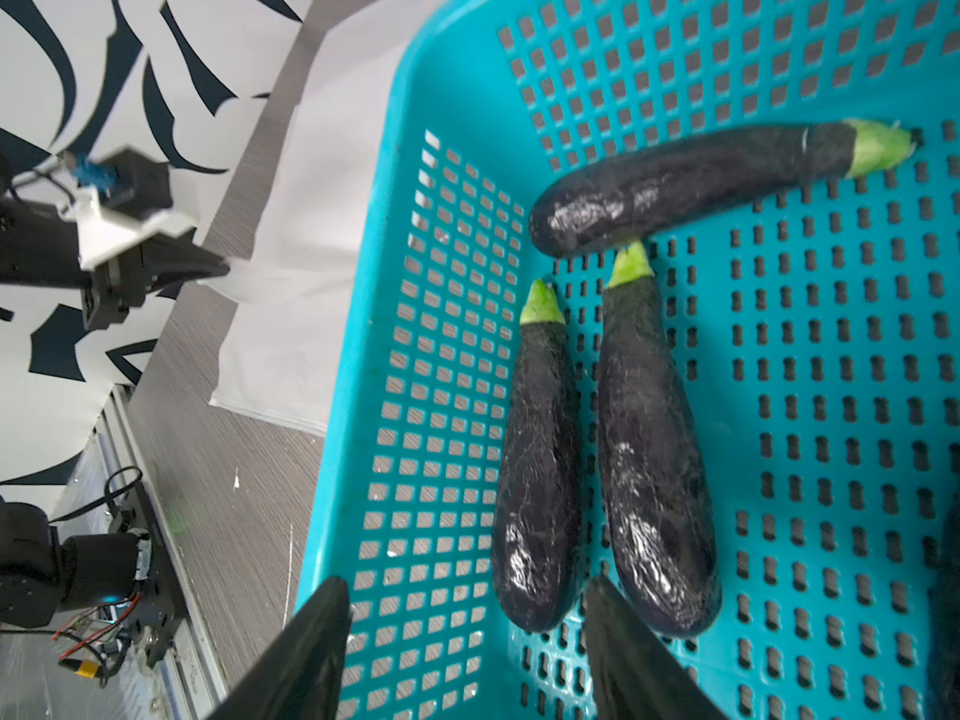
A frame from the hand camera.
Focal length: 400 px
Taking the point where the gripper's fingers meet when closed as the origin, give the x, y, z location of the dark purple eggplant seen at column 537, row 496 in cm along the camera axes, x right, y down, z forward.
(2.7, 0.3, 8.0)
